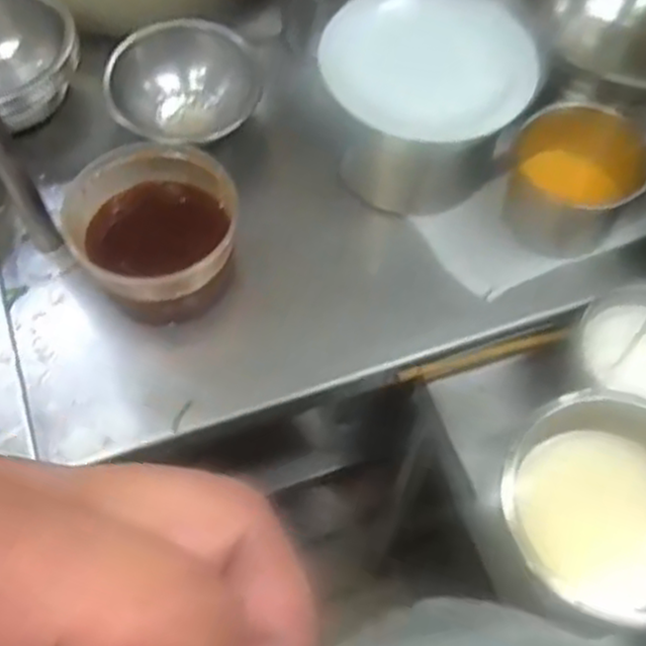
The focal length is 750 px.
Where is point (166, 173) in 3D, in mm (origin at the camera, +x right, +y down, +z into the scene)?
(-143, -136, 690)

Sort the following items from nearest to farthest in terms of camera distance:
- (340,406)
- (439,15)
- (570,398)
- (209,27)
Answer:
(570,398), (439,15), (209,27), (340,406)

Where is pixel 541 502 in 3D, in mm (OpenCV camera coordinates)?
(182, 150, 617)

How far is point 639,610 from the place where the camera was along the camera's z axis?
58.5cm

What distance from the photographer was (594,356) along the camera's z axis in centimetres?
64.4

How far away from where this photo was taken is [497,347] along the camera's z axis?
680 millimetres

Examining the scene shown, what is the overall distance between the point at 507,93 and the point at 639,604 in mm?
441

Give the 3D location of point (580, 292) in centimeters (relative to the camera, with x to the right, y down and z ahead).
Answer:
(24.3, -2.8, 71.4)

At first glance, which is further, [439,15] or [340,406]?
[340,406]

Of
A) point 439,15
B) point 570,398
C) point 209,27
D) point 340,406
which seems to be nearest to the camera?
point 570,398

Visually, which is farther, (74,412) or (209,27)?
(209,27)

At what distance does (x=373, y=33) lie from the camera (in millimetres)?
665

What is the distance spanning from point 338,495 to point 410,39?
643 mm

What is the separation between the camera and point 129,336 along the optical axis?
0.678 metres

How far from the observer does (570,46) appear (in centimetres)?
77.3

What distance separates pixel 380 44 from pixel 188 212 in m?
0.226

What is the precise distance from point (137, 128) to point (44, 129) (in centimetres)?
10.3

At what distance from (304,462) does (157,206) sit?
434mm

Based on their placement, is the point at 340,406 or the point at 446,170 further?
the point at 340,406

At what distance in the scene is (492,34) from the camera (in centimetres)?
65.9

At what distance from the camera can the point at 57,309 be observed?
0.694 meters

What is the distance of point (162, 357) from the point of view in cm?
67.0

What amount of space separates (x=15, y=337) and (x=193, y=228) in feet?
0.627
